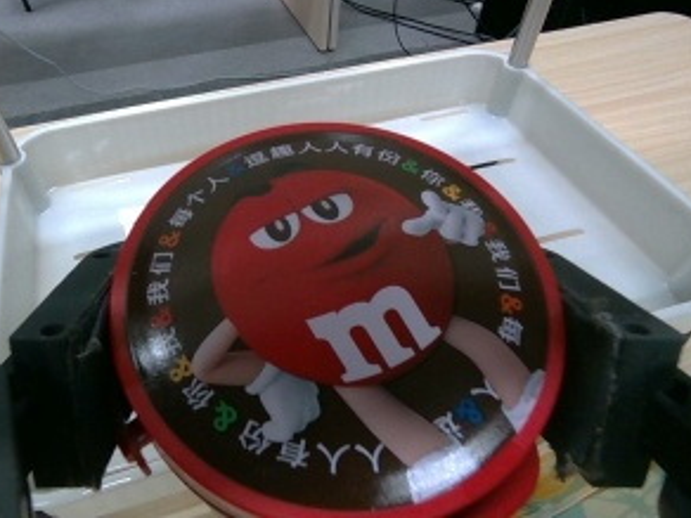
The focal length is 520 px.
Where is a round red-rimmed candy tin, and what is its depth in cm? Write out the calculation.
Location: (339, 327)
Endpoints: (112, 319), (559, 319)
Span in pixels = 559 - 112 = 447 px
Real span ≈ 6.5 cm
Depth = focal length * real span / span in pixels = 520 * 6.5 / 447 = 7.6 cm
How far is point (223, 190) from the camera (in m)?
0.087
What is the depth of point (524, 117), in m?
0.328
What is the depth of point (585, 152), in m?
0.289
